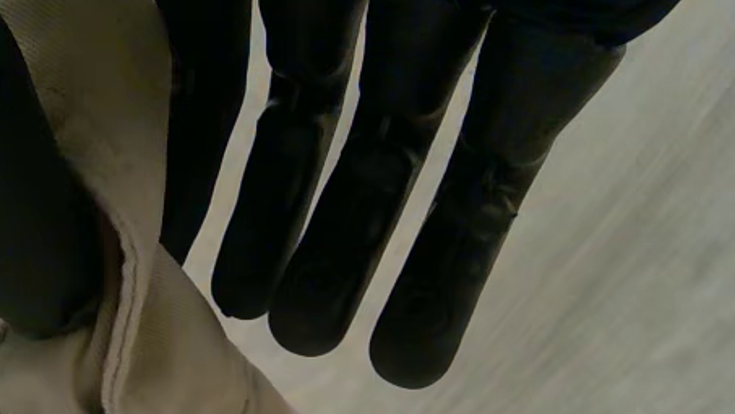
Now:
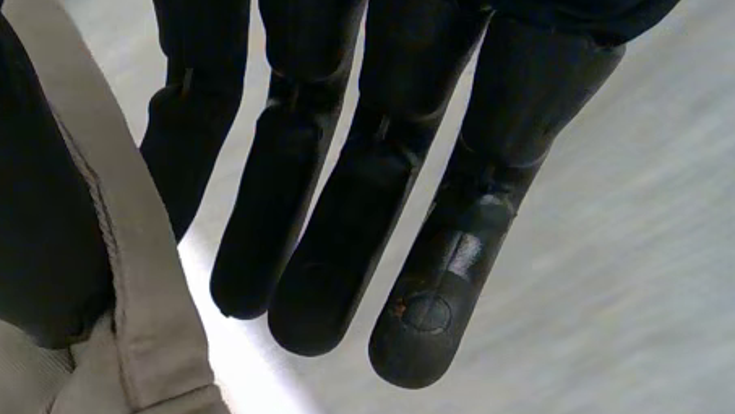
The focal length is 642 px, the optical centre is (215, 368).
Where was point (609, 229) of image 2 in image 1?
[649, 406]
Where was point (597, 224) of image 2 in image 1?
[635, 403]
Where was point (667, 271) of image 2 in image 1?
out of view
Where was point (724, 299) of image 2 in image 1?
out of view
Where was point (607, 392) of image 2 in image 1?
out of view
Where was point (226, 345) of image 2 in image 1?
out of view
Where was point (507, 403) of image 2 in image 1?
out of view
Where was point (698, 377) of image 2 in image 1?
out of view
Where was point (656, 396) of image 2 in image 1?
out of view
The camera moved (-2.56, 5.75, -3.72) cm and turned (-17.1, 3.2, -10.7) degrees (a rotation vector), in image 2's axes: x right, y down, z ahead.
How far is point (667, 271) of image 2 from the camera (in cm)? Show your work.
In image 1: out of view, so can't triangulate
Depth by eye ≈ 50.9 cm
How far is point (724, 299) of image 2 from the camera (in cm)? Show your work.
In image 1: out of view, so can't triangulate
Depth by eye ≈ 49.0 cm
